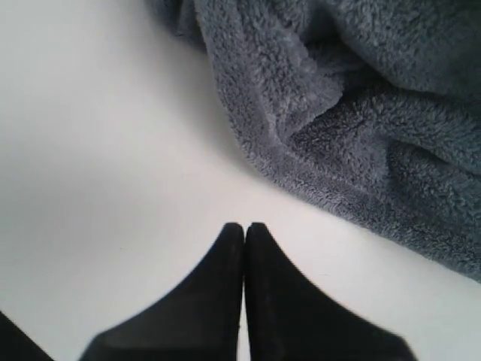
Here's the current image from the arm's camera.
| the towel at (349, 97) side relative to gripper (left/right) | Right |
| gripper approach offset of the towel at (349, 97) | 7 centimeters |
